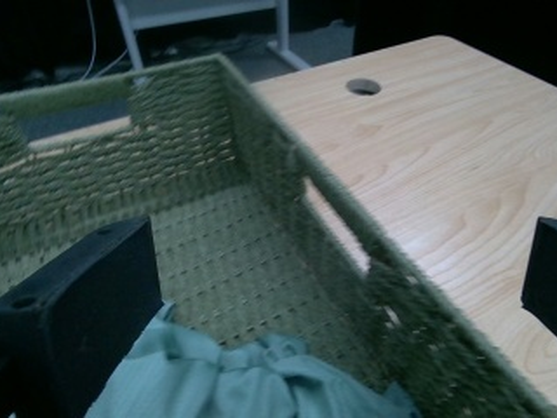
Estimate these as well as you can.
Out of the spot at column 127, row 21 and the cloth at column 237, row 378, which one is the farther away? The spot at column 127, row 21.
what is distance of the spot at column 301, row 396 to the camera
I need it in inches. Approximately 7.7 in.
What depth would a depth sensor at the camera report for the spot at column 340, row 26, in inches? Approximately 92.8 in.
